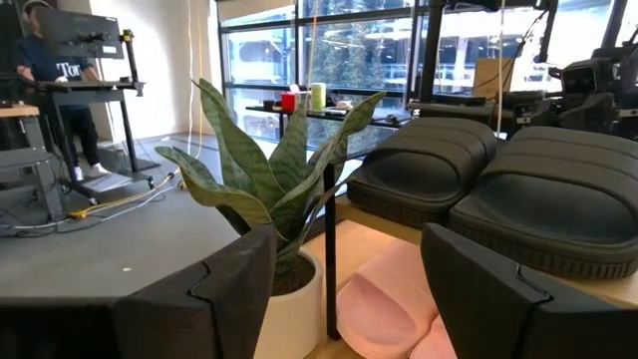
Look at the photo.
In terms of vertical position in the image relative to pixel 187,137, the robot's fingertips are further down.
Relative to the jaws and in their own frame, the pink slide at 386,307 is 56 millimeters right, 181 millimeters down and 174 millimeters forward.
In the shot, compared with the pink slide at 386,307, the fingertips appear higher.
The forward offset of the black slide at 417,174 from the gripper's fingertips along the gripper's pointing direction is 139 millimeters.
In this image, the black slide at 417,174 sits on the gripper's right.
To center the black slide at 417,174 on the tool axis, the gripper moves 62 millimeters right and 23 millimeters down.
